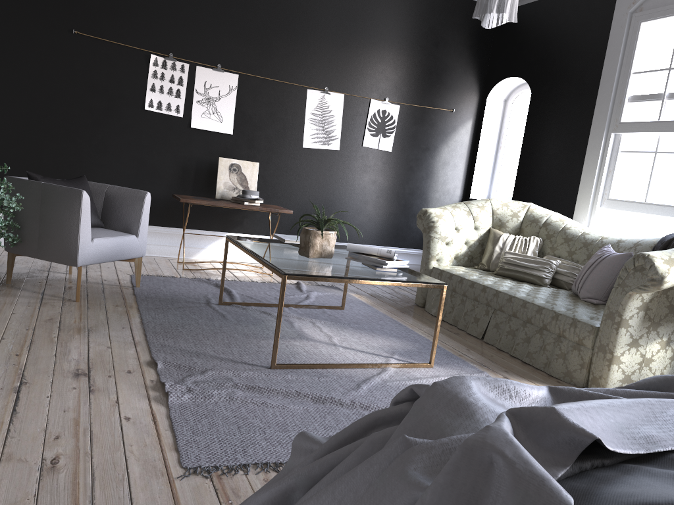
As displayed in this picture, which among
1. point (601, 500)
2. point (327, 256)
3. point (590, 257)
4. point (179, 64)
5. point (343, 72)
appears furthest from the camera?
point (343, 72)

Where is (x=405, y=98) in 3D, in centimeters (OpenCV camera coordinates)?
(85, -205, 720)

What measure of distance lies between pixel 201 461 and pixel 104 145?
4643 millimetres

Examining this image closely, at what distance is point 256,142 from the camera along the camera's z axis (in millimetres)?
6582

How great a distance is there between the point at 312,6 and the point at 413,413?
20.4 feet

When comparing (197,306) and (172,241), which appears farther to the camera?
(172,241)

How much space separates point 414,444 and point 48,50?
19.4ft

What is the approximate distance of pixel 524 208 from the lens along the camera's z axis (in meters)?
5.72

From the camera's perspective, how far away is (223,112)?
638cm

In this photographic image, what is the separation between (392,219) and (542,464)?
6.54m

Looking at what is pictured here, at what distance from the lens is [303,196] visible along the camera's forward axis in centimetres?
693

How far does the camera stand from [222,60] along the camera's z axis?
6.27 metres

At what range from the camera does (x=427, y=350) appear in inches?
164

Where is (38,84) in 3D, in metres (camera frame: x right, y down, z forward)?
(-2.89, -1.74, 5.64)

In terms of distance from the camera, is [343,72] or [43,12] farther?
[343,72]

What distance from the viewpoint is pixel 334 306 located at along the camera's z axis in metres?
5.00

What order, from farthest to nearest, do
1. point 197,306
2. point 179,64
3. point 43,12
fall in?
1. point 179,64
2. point 43,12
3. point 197,306

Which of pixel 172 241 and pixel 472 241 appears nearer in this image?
pixel 472 241

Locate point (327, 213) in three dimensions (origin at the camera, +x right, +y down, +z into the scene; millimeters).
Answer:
(-116, -618, 7089)

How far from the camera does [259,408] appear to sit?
2760 millimetres

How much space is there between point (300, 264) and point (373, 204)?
384 centimetres

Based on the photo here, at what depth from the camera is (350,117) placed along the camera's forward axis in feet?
22.9

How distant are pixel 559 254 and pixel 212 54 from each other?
408 cm
